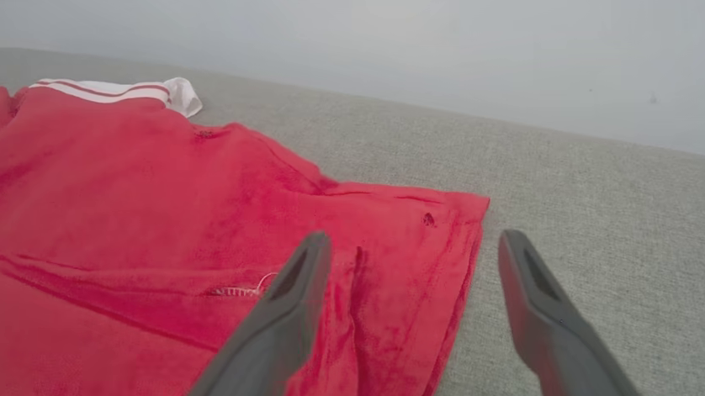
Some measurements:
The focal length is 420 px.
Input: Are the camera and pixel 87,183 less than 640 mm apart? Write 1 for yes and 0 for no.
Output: 1
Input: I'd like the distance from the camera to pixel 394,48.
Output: Around 489 mm.
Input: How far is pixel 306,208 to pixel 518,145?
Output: Around 166 mm.
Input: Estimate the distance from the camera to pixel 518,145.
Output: Around 300 mm.
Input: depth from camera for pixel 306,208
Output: Around 254 mm.
